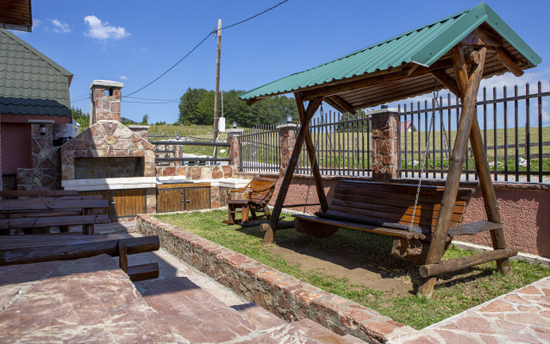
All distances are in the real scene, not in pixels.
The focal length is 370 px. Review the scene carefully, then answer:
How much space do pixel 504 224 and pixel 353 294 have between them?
8.17 feet

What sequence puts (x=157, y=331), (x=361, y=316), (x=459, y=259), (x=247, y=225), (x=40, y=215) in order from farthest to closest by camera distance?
(x=247, y=225) → (x=40, y=215) → (x=459, y=259) → (x=361, y=316) → (x=157, y=331)

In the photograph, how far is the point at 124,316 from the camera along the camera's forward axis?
1.26 meters

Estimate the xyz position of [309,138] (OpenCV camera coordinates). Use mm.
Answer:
(540, -520, 5673)

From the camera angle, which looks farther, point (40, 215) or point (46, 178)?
point (46, 178)

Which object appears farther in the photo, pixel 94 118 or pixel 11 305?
pixel 94 118

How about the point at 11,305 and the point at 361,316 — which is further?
the point at 361,316

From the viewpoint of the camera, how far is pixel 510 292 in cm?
324

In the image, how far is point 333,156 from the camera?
786cm

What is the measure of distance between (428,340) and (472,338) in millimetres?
341

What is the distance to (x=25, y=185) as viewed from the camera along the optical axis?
8.01m

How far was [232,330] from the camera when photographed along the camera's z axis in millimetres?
1843

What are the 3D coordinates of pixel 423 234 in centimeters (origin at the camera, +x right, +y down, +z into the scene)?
(157, 65, 386)

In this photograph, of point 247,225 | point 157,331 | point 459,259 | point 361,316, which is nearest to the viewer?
point 157,331

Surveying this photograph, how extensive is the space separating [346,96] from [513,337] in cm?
428

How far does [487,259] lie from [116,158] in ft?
29.1

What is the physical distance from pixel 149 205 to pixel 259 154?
10.4 ft

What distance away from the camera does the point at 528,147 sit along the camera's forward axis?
4.57m

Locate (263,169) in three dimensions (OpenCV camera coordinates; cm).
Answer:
(-32, -7, 999)

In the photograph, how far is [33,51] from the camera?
10.1m

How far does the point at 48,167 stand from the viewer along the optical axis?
841 cm

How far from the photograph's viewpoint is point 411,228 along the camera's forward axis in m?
3.80

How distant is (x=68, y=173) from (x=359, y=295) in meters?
7.31
